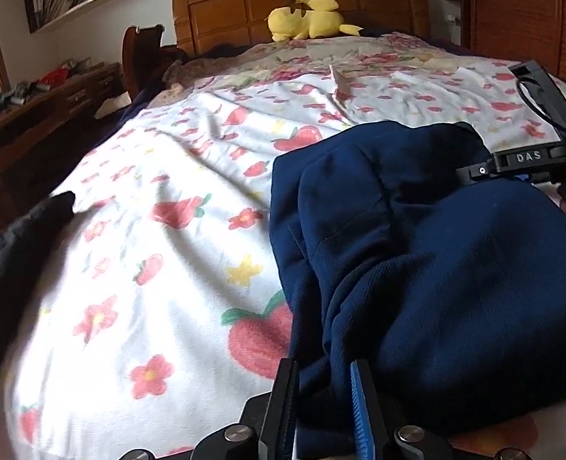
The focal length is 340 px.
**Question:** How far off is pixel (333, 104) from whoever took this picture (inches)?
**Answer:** ~23.1 in

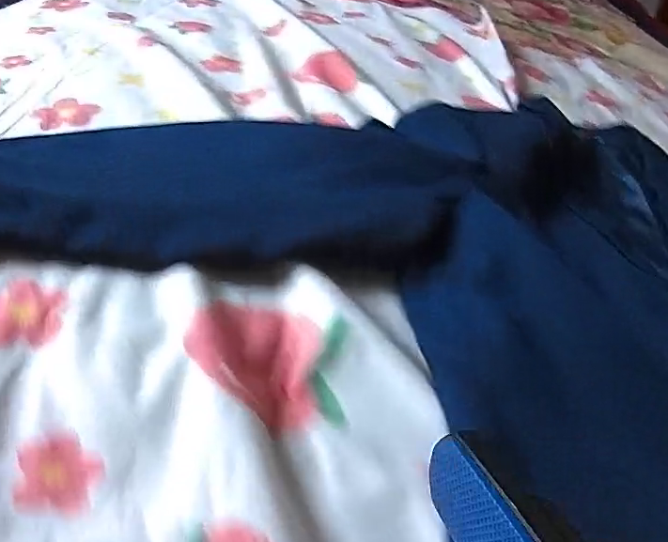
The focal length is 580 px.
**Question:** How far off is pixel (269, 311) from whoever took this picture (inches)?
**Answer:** ~9.1 in

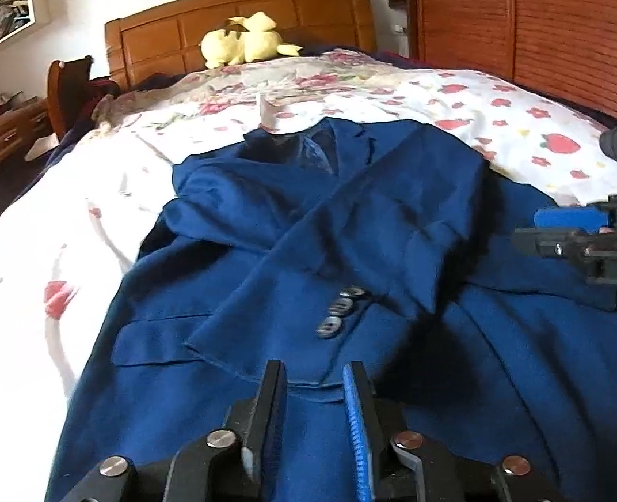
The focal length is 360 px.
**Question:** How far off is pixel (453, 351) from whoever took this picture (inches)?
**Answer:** ~7.7 in

